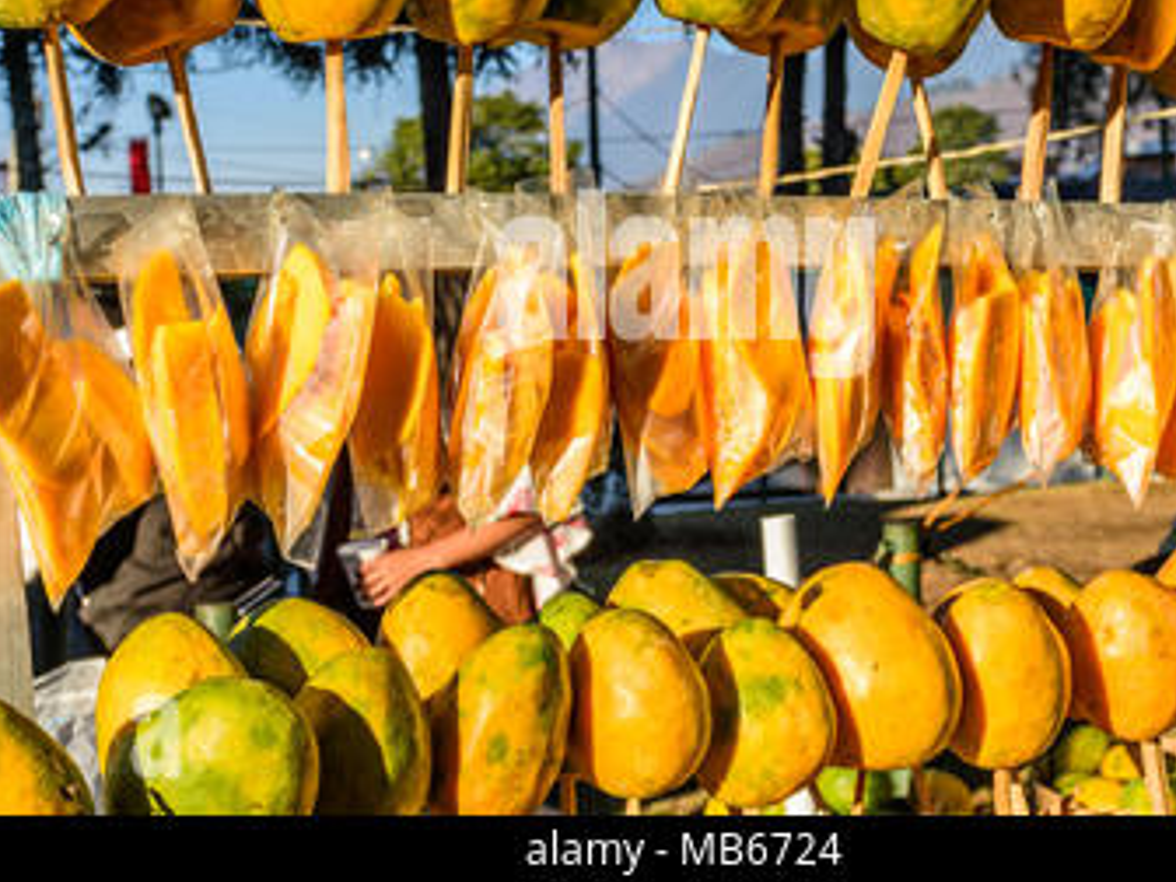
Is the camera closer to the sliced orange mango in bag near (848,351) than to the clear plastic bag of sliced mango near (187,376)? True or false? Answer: False.
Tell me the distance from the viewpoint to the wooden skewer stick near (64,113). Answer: 1.20 meters.
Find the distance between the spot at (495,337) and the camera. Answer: 1.26 meters.
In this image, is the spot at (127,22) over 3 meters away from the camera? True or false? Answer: False.
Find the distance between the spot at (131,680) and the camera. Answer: 1.21 meters.
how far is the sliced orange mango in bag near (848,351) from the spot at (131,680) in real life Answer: 0.49 meters.
